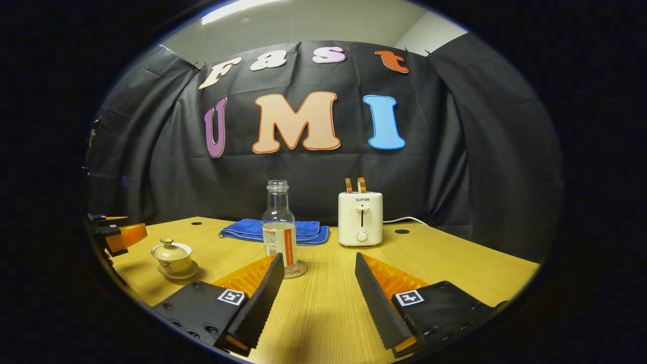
Q1. Please tell me the depth of point column 287, row 144 as seen from the camera.
A1. roughly 56.6 centimeters

Q2. Taking 60 centimeters as the threshold, is point column 250, row 231 beyond it from the camera?
A2. no

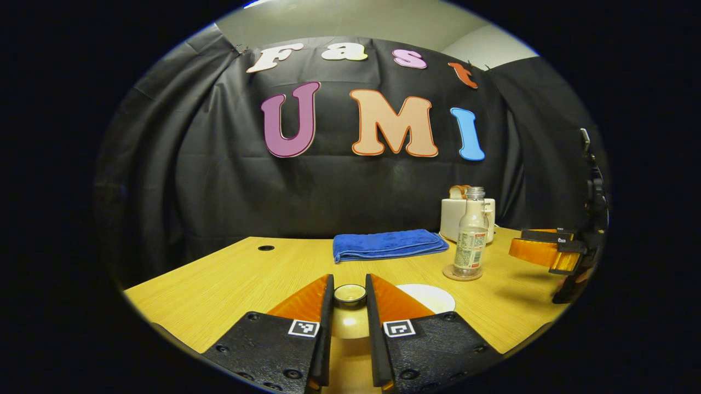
Q3. Please tell me the depth of point column 414, row 202 as seen from the camera.
A3. roughly 61.6 centimeters

Q4. Taking 120 centimeters as the threshold, is point column 429, row 82 beyond it from the camera?
A4. no

